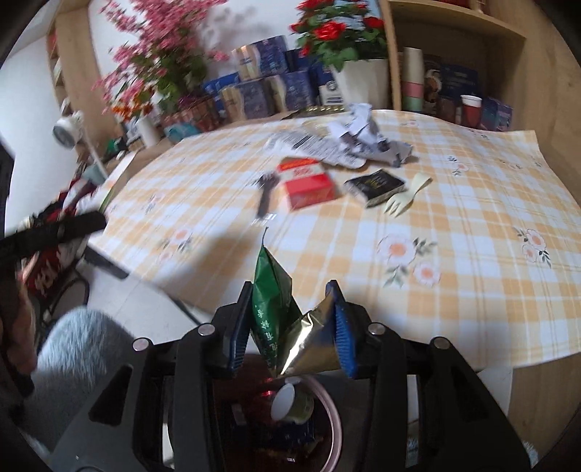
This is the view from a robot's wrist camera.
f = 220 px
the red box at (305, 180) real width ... 56mm
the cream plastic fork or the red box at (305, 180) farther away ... the red box
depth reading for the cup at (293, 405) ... 325mm
